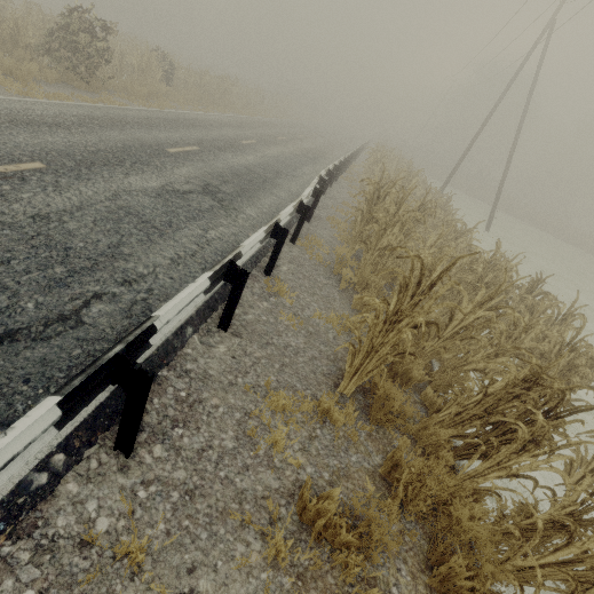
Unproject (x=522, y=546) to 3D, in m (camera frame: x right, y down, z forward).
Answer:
(2.11, 2.36, 3.63)

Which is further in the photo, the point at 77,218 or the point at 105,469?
the point at 77,218

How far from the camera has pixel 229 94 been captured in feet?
92.5

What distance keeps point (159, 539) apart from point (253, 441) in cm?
116

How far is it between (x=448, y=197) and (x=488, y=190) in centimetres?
3309

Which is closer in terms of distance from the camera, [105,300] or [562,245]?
[105,300]

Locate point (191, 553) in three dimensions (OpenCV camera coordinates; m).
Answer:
(-0.73, 1.75, 2.46)

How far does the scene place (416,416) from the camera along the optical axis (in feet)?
15.9

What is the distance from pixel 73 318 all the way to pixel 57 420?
1.78m

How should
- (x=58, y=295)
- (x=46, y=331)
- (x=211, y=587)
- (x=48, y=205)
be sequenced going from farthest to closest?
(x=48, y=205), (x=58, y=295), (x=46, y=331), (x=211, y=587)

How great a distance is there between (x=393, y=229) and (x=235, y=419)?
555cm

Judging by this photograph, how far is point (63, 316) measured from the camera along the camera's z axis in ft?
11.2

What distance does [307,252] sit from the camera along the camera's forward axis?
26.3 feet

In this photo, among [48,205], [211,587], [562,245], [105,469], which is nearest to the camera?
[211,587]

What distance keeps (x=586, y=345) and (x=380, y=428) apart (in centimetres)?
447

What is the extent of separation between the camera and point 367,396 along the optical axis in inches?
177

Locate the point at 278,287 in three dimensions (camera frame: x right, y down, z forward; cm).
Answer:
(-32, -15, 595)

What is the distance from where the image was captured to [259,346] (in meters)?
4.65

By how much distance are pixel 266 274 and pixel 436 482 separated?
4.08m

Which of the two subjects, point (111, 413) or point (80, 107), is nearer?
point (111, 413)
